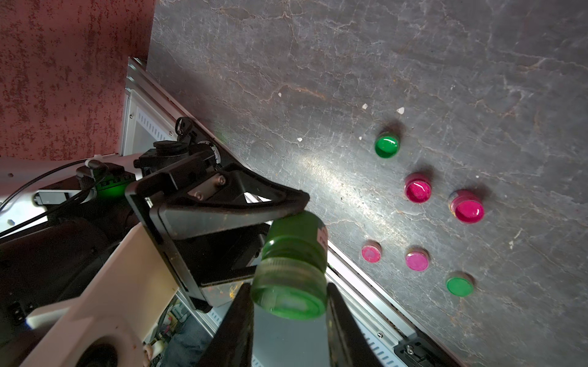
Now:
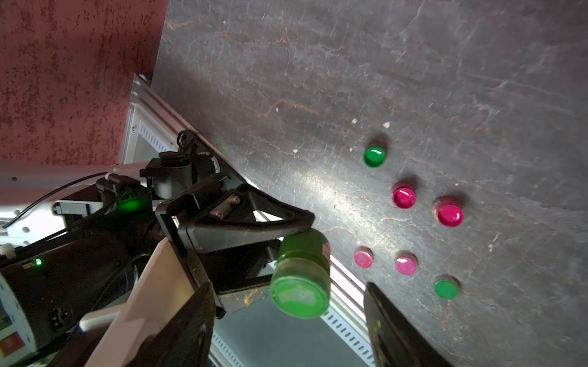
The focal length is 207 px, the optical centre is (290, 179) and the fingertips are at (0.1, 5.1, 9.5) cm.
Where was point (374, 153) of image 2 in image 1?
[386, 142]
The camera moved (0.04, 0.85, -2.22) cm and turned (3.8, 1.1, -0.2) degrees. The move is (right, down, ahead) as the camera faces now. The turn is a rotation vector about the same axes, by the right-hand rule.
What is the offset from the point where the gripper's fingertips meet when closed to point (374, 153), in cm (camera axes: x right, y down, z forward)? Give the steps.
Same point in image 1: (386, 142)
Lens distortion: small
Without the rotation = (386, 142) rotated by (-3.8, -1.1, 0.2) degrees = (380, 157)
Parallax in x = 380 - 374 = 6 px, too small to triangulate
Depth by eye ≈ 30.5 cm
Right of the camera ≈ 12.4 cm
Down from the camera ≈ -3.6 cm
Offset = (right, down, depth) - fingertips = (12.4, -3.6, 30.5) - (0.1, 5.1, 9.5) = (12.3, -8.7, 21.0) cm
Would closing now pinch that exact spot? no
